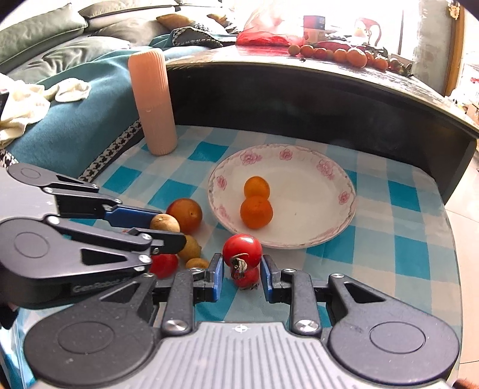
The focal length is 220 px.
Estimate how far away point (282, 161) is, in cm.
32.3
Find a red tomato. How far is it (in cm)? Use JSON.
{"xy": [240, 243], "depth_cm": 13.9}
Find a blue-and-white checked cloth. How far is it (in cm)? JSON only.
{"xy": [396, 246], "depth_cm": 22.4}
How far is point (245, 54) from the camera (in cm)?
39.5
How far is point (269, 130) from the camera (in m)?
0.39
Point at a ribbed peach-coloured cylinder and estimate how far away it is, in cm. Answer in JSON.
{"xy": [147, 66], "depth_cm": 25.7}
